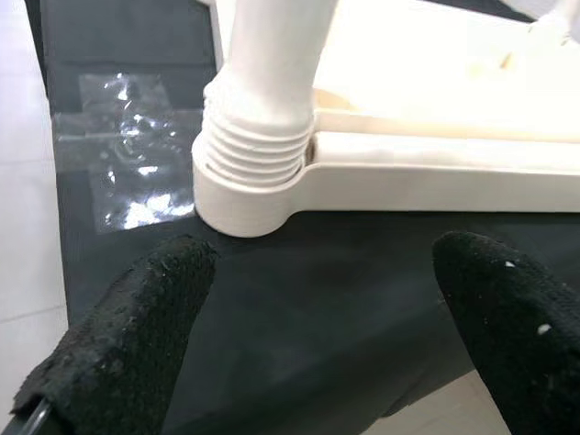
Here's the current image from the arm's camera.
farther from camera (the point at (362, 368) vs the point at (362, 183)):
point at (362, 183)
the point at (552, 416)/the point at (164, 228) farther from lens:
point at (164, 228)
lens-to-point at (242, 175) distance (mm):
163
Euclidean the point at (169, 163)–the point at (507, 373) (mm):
188
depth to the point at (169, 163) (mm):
211
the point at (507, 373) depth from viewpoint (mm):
70
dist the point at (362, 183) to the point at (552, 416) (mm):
144
